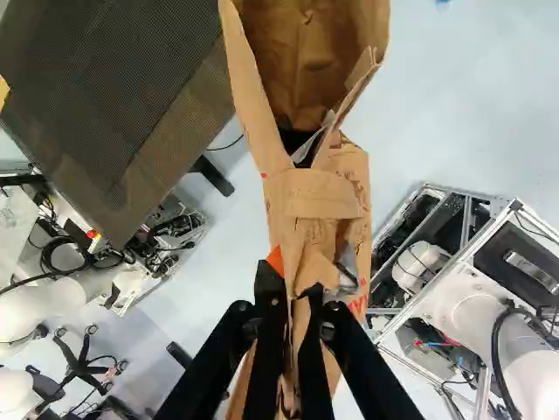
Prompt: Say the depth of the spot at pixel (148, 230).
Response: Maybe 841 mm.

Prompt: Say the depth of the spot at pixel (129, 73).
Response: Maybe 461 mm.

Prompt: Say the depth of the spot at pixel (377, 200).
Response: Maybe 1071 mm.

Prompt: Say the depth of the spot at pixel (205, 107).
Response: Maybe 456 mm.

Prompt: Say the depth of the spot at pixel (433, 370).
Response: Maybe 644 mm.

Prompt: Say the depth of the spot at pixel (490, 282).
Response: Maybe 510 mm.

